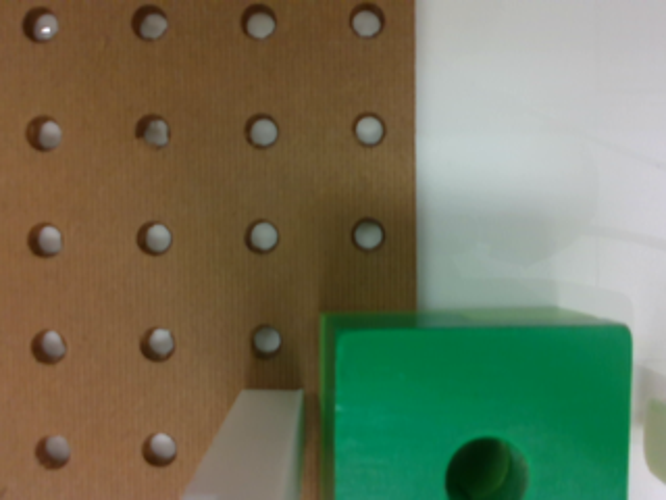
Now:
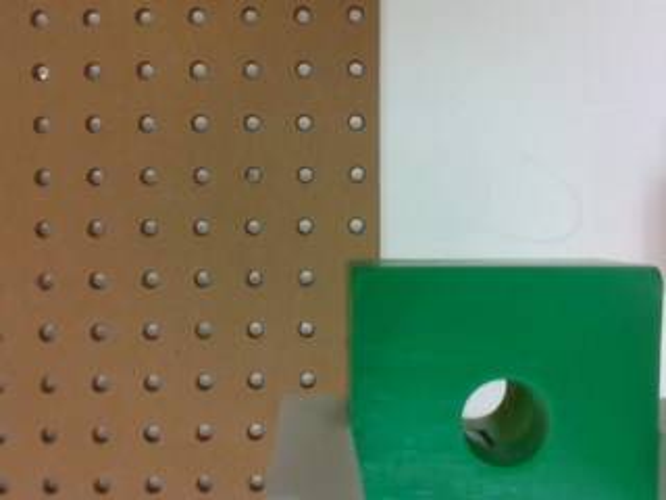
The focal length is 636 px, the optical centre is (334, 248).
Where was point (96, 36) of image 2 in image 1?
out of view
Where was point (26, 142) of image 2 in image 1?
out of view
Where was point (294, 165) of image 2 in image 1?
[240, 111]
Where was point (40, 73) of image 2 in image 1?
out of view
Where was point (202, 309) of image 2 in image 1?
[51, 409]
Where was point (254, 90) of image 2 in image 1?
out of view
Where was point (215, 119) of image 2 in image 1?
[74, 15]
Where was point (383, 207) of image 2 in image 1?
[424, 197]
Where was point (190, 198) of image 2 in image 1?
[23, 181]
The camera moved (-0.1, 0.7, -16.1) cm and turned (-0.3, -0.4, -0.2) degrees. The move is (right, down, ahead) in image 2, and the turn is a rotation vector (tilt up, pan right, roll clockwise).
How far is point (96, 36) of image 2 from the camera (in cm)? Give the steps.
In image 1: out of view, so can't triangulate
Depth by eye ≈ 30.9 cm
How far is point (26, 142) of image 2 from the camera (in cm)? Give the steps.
In image 1: out of view, so can't triangulate
Depth by eye ≈ 31.1 cm
